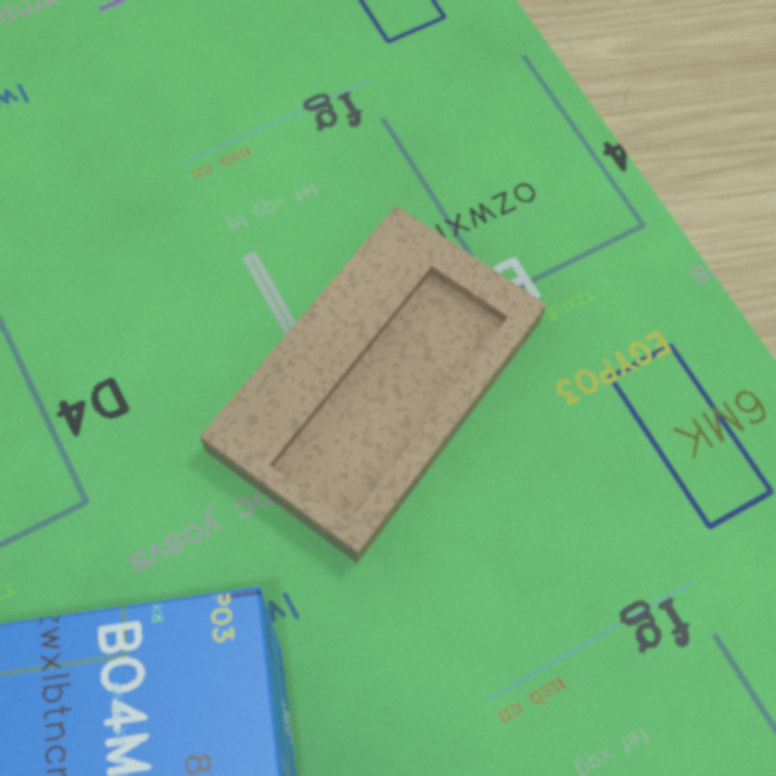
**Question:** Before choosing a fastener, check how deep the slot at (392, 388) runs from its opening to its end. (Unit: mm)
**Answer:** 6

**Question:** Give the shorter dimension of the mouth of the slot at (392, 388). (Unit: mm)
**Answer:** 30

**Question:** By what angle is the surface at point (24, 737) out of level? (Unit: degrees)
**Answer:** 0

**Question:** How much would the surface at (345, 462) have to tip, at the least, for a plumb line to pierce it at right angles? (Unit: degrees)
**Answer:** 0

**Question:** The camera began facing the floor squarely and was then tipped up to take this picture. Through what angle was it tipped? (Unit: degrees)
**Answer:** 21

